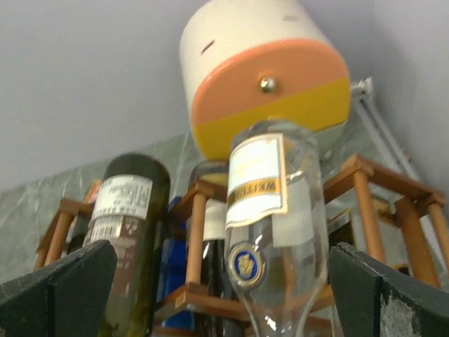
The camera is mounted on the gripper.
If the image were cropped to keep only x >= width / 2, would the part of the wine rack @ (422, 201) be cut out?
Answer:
No
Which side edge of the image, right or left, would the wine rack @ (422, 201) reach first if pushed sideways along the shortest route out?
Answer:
Right
